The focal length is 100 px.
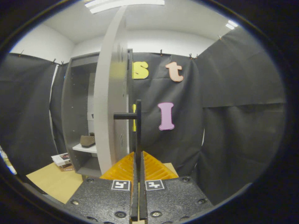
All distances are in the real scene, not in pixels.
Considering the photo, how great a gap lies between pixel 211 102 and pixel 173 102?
402 millimetres

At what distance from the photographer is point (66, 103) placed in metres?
0.42

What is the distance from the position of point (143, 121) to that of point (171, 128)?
0.28 m

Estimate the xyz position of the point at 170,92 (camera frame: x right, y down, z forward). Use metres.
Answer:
(0.215, -0.227, 1.014)

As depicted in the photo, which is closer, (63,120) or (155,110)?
(63,120)

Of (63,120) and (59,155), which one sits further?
(59,155)

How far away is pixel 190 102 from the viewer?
1023 millimetres

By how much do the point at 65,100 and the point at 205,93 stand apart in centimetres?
119.6

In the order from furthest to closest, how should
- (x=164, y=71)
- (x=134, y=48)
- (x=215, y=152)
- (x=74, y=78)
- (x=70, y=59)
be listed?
(x=134, y=48)
(x=164, y=71)
(x=215, y=152)
(x=74, y=78)
(x=70, y=59)

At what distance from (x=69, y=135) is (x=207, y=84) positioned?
4.137ft

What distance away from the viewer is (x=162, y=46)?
4.420ft

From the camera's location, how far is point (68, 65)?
0.39m

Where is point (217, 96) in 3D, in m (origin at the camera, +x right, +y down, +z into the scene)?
(0.631, -0.167, 0.778)

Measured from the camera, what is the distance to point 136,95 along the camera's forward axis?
0.98 m

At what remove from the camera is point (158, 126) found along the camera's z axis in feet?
3.23

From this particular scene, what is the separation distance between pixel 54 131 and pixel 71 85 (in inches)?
34.96

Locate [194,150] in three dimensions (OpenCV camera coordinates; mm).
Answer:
(541, 498, 1016)

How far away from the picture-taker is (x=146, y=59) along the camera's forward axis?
39.74 inches

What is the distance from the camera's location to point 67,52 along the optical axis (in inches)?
49.17

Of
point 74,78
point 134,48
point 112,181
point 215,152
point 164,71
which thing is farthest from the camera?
point 134,48

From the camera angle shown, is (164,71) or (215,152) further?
(164,71)

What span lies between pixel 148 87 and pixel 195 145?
2.924ft

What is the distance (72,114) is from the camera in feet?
1.59
